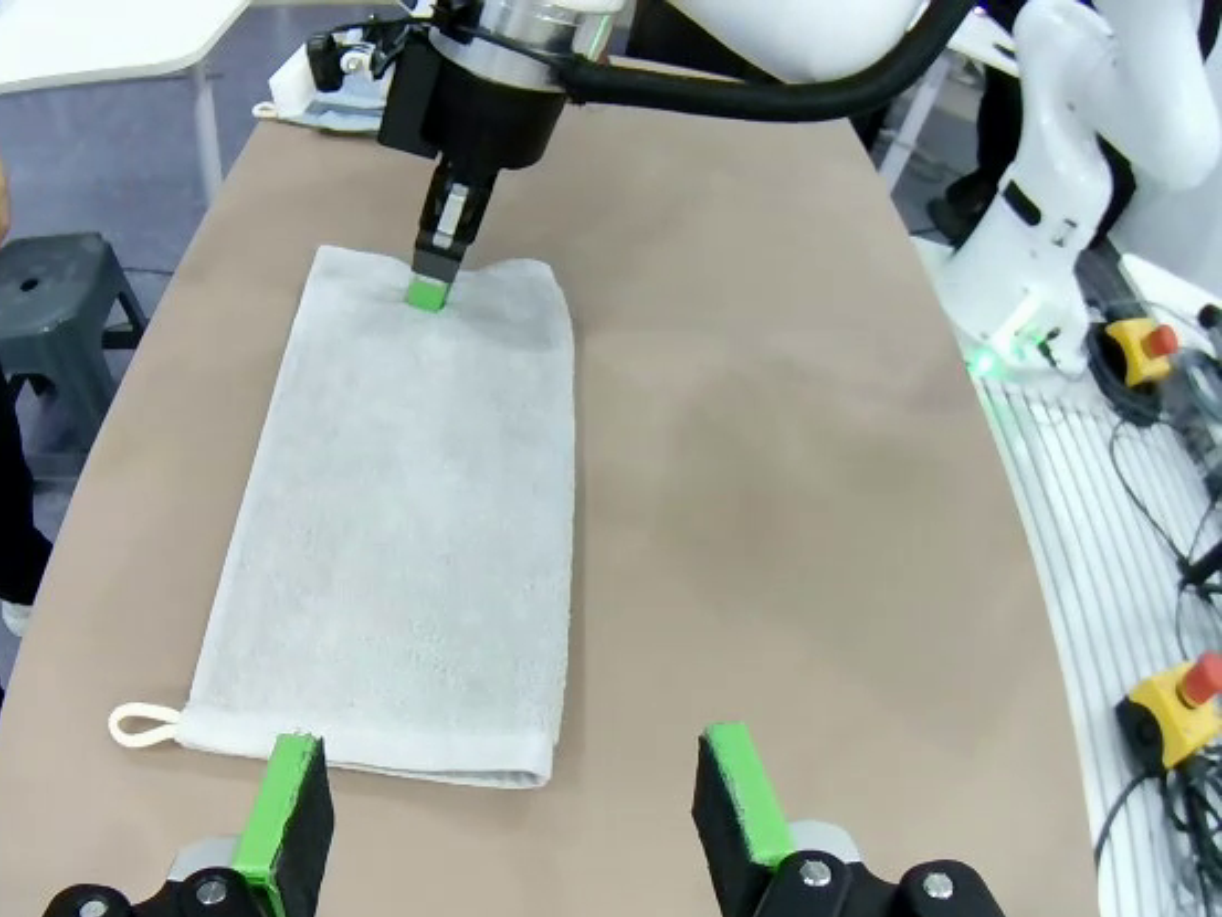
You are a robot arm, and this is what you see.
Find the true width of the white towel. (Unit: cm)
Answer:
About 17.8 centimetres.
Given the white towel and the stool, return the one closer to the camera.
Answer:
It looks like the white towel is nearer.
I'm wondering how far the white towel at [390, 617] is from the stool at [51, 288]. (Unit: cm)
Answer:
About 114.2 centimetres, straight-line.
